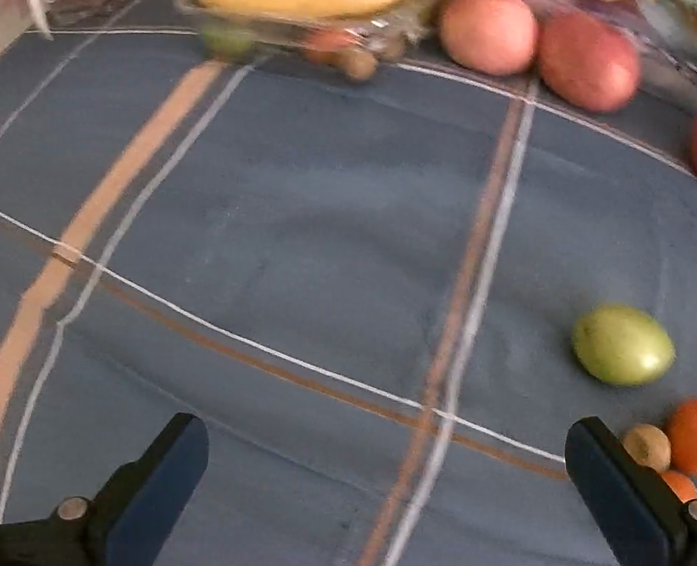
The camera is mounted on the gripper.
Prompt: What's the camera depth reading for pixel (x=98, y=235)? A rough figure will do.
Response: ~0.23 m

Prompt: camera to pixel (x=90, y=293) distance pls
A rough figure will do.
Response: ~0.21 m

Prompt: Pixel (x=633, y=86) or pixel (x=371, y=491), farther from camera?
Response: pixel (x=633, y=86)

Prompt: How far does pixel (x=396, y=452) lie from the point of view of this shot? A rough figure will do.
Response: ~0.17 m

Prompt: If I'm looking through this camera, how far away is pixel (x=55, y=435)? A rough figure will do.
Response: ~0.18 m

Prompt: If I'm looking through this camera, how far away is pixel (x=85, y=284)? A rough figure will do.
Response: ~0.22 m

